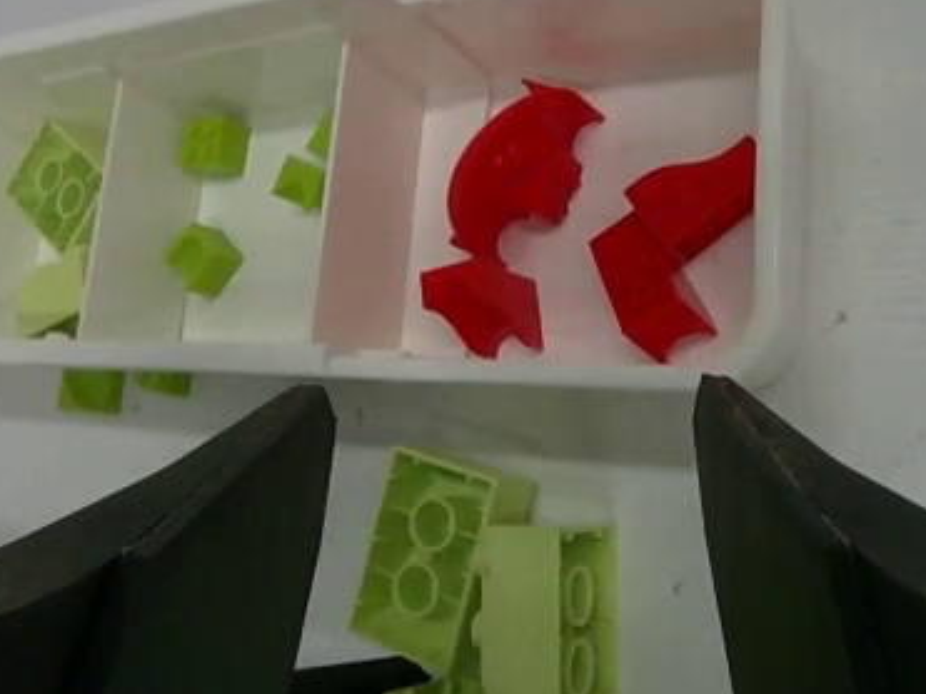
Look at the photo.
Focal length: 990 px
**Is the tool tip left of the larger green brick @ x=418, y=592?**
No

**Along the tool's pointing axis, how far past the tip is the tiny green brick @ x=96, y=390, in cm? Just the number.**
9.7

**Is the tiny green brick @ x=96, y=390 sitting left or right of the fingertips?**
left

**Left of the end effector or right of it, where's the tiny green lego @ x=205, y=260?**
left

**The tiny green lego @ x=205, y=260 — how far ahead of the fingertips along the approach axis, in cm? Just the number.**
11.4

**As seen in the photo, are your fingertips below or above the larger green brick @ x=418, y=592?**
Above

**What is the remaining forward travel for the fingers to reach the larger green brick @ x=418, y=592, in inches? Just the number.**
0.5

